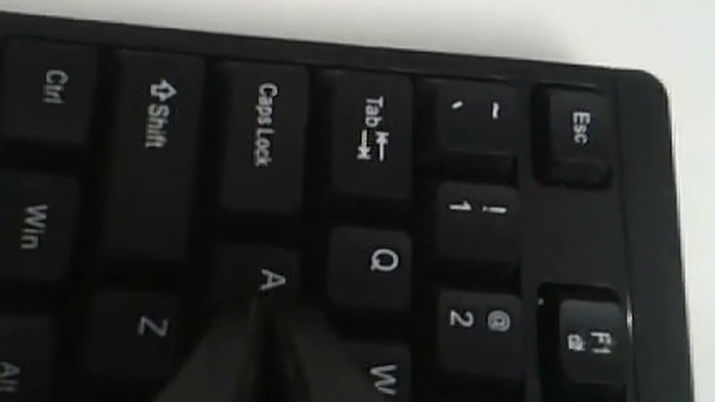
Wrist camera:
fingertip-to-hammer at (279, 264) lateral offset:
not in the image
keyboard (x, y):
(145, 170)
